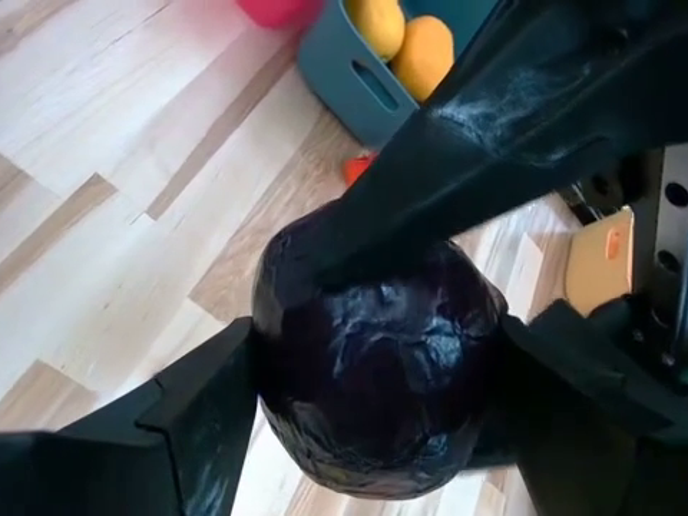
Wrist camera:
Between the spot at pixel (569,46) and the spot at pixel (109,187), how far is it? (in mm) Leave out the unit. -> 263
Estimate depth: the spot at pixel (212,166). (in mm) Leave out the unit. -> 315
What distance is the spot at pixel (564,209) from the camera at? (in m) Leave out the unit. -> 0.619
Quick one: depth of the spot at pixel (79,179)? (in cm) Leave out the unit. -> 25.9
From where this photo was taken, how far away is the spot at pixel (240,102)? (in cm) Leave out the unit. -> 34.0
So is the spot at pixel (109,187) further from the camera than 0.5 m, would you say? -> no
